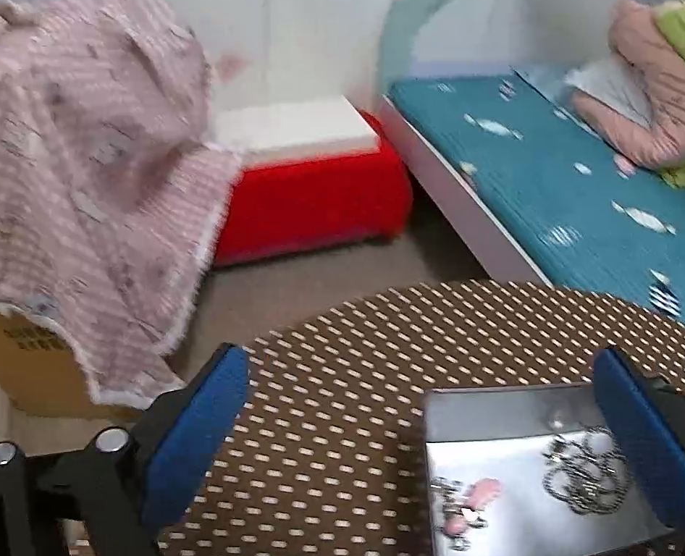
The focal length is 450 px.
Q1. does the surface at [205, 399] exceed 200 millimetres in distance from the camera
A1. Nope

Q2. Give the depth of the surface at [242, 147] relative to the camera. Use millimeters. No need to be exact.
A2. Roughly 1127 millimetres

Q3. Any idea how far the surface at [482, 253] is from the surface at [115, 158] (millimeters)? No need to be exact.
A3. Roughly 806 millimetres

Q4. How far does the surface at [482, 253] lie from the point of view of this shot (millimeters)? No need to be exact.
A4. Roughly 990 millimetres

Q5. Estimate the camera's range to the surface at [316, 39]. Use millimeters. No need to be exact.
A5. Roughly 1225 millimetres

